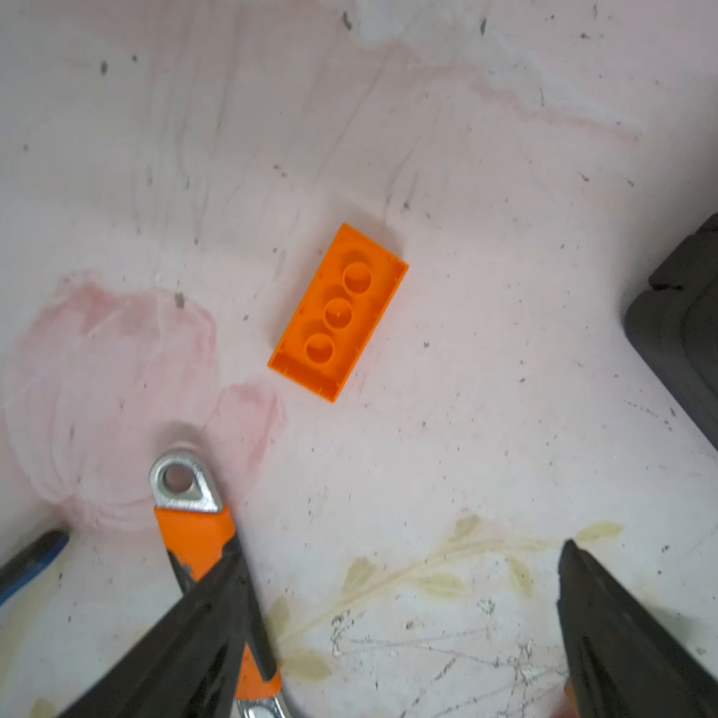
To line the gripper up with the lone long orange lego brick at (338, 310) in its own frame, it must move 27 mm up.
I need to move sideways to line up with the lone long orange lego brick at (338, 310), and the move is 27 mm to the left.
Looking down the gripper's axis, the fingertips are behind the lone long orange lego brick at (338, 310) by 92 mm.
